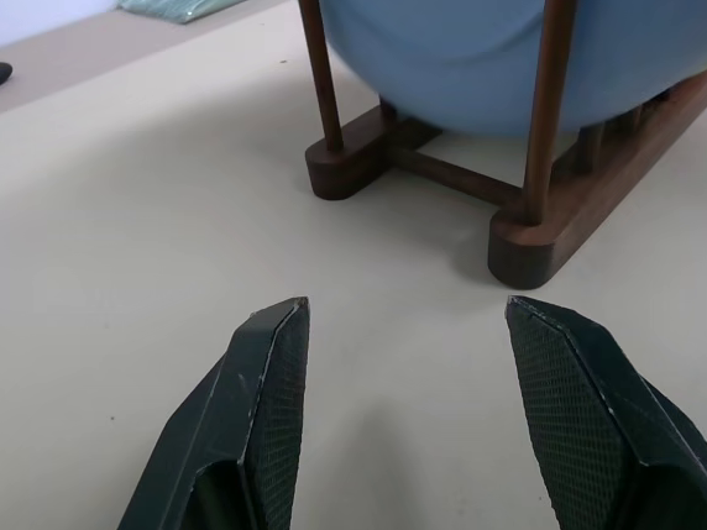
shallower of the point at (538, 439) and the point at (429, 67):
The point at (538, 439)
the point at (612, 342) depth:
0.074 m
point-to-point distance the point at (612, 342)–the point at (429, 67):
0.116 m
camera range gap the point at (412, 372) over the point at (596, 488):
0.078 m
